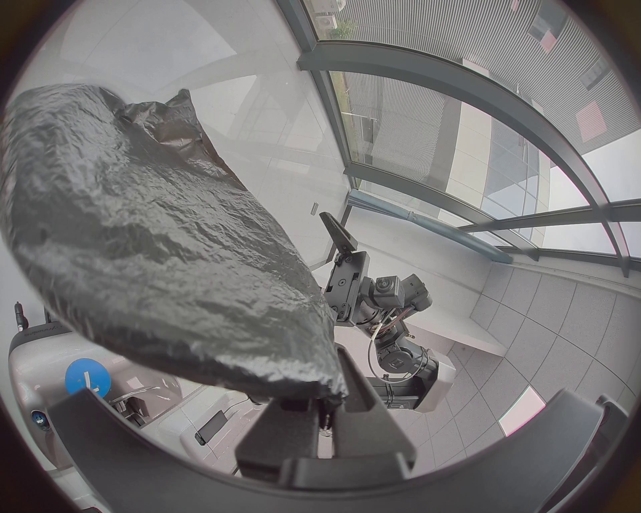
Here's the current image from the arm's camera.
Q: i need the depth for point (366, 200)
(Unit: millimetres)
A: Close to 2576 millimetres.
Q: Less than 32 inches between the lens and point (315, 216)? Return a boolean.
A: false
